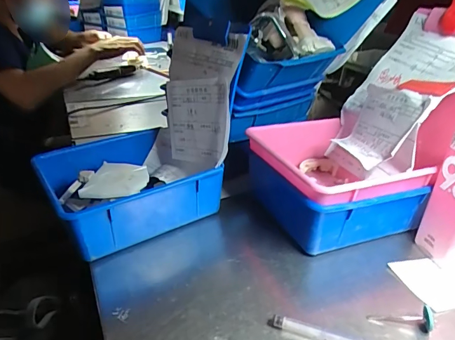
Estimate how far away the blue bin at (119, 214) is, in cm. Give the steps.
Edge pixels: (68, 224), (222, 164)
Physical span ≈ 18.8 cm
Span in pixels = sqrt((222 - 68)^2 + (224 - 164)^2) = 165 px
Focal length ≈ 390 px
Depth = focal length * physical span / span in pixels = 390 * 18.8 / 165 = 44.4 cm
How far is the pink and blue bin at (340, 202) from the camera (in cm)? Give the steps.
Edge pixels: (249, 171), (437, 171)
Physical span ≈ 21.3 cm
Span in pixels = 437 - 249 = 188 px
Depth = focal length * physical span / span in pixels = 390 * 21.3 / 188 = 44.2 cm
